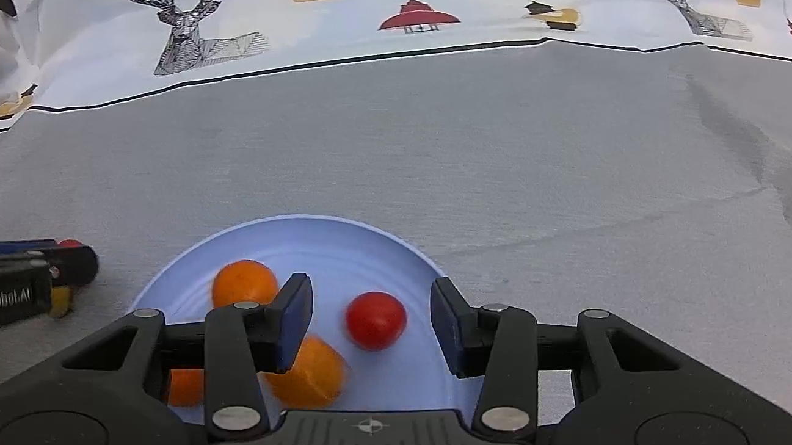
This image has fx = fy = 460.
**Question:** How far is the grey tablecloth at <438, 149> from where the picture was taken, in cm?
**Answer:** 33.5 cm

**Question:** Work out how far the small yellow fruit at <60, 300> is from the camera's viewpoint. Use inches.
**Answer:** 9.8 in

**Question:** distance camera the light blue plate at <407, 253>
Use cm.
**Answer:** 25.3 cm

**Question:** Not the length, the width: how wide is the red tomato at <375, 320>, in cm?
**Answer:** 3.2 cm

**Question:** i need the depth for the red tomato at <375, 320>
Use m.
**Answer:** 0.227 m

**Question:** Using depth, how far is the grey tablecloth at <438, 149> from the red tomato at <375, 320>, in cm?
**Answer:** 15.0 cm

